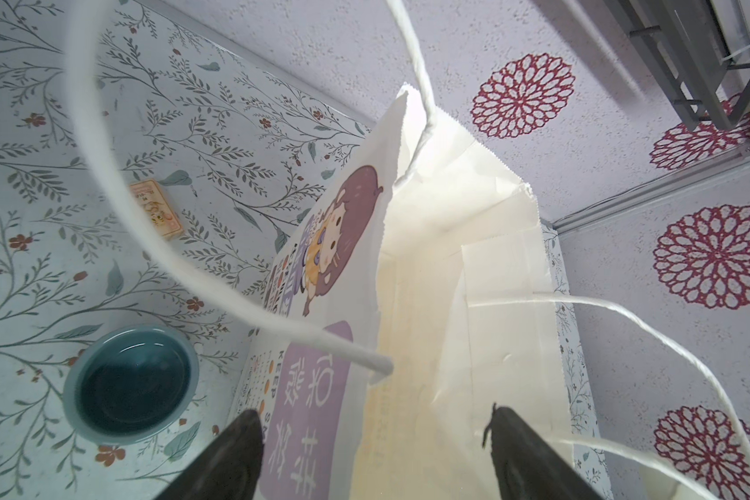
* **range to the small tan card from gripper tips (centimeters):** 33.3
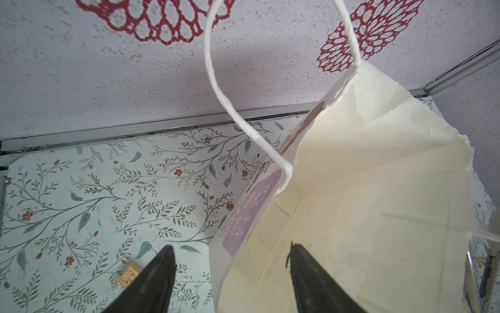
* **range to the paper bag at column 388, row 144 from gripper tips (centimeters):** 19.5
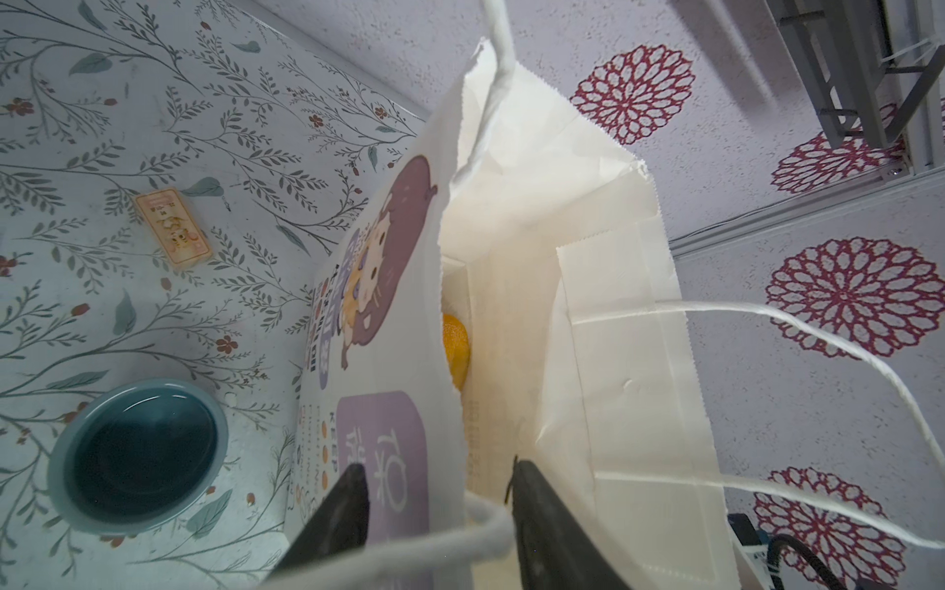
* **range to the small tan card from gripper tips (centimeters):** 30.1
